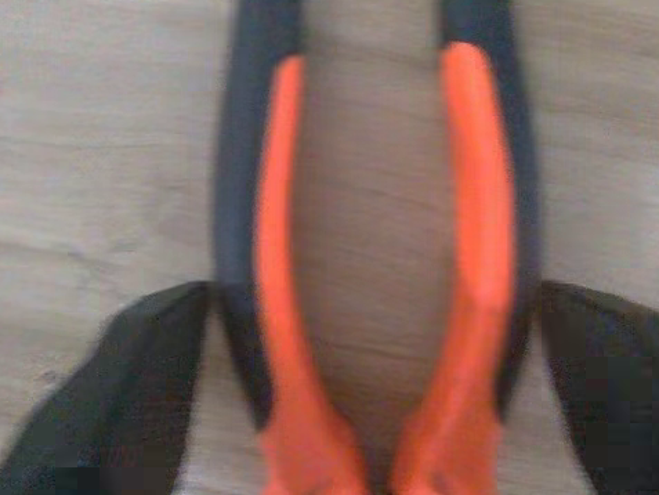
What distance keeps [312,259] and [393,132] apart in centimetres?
2.9

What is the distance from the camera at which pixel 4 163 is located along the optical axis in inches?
4.08

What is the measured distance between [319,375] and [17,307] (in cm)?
6.0

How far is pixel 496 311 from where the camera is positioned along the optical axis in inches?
3.59

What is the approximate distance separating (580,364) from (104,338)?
0.229 feet

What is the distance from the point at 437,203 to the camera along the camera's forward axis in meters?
0.105

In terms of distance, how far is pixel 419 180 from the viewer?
0.105m

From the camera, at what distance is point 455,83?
0.327 feet

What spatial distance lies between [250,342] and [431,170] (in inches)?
1.87

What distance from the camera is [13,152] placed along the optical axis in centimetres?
10.4

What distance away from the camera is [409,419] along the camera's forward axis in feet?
0.336

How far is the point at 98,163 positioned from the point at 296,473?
0.224 feet

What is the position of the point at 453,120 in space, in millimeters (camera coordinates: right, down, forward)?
(23, -24, 102)

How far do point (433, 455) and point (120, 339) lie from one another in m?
0.052

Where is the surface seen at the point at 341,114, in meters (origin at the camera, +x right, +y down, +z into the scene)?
(0.002, -0.026, 0.106)

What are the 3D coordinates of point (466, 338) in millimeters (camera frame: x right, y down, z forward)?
(23, 15, 92)

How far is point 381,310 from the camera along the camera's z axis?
10.4 centimetres

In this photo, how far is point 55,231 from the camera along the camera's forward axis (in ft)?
0.341
